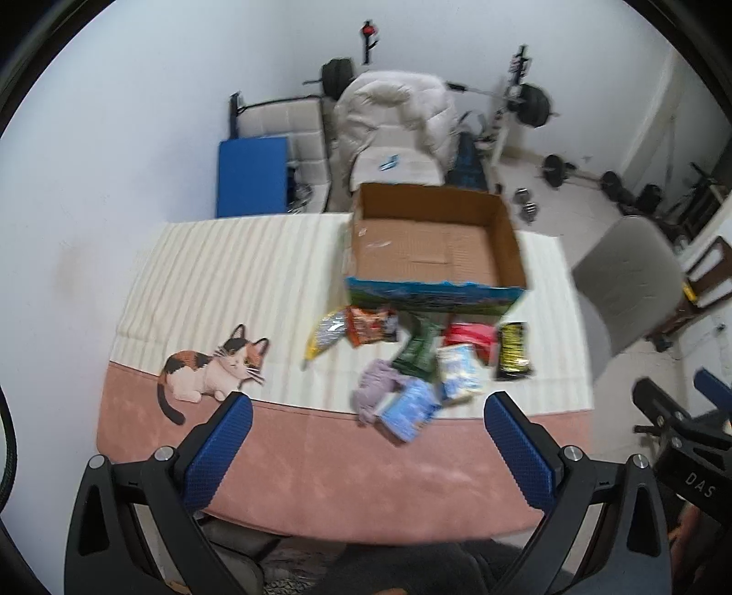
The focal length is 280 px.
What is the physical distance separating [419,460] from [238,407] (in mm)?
383

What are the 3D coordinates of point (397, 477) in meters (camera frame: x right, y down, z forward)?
(0.045, 0.267, 0.387)

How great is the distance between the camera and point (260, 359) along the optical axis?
18.83 inches

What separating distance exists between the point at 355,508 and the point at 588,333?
929mm

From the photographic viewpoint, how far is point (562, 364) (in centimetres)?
46.1

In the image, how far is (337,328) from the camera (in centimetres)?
47.6

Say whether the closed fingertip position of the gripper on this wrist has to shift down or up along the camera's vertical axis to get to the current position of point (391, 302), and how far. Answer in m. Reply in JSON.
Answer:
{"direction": "up", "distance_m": 0.047}

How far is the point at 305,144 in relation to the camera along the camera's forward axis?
37.38 inches

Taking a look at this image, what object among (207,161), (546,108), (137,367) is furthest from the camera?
(546,108)

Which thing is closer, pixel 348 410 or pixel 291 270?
pixel 348 410

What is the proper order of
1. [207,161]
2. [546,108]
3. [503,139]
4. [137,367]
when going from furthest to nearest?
[503,139], [546,108], [207,161], [137,367]

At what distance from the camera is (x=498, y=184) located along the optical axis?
1.642m

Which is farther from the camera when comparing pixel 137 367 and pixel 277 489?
pixel 137 367

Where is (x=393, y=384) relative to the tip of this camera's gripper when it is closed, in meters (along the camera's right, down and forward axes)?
(0.040, 0.089, 0.320)

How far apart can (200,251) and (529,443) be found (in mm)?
726

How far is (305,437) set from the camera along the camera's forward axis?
1.370ft

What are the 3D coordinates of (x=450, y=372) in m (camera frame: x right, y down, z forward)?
(0.130, 0.100, 0.427)

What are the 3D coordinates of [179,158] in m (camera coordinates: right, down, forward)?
(-0.594, -0.472, 0.629)

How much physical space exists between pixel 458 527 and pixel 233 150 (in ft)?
4.169

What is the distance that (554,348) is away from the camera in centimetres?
47.6

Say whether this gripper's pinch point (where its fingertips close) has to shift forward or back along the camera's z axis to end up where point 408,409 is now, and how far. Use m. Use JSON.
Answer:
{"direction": "forward", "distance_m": 0.282}

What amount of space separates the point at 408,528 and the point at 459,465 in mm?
136

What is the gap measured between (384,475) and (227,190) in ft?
3.387

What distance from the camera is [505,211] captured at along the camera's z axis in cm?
51.0

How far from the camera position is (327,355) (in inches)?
18.93

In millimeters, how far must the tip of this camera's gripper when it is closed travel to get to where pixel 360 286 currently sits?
317

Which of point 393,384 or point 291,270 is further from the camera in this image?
point 291,270
